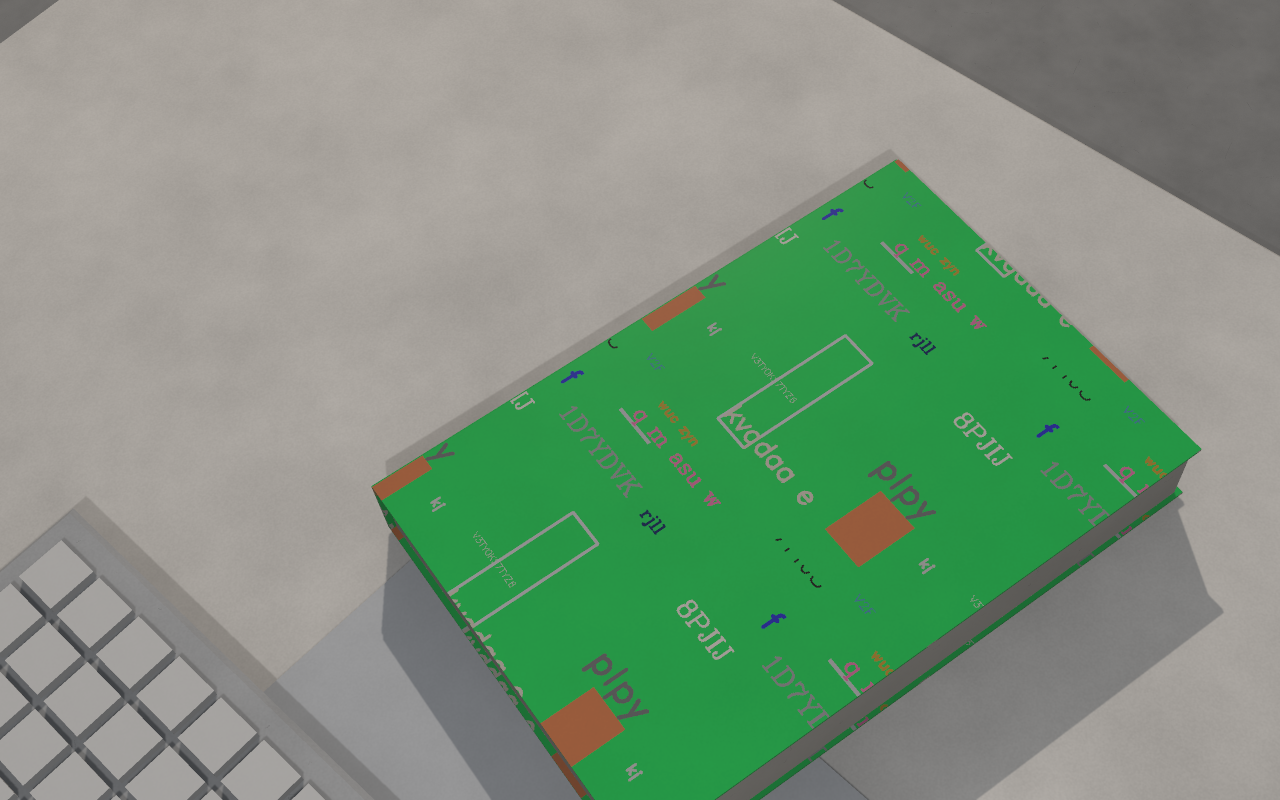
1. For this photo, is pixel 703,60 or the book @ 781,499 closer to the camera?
The book @ 781,499 is closer to the camera.
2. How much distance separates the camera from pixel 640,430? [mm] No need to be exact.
Roughly 505 mm.
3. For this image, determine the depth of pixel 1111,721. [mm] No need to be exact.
Around 479 mm.
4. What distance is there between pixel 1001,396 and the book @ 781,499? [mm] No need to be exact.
74 mm or so.
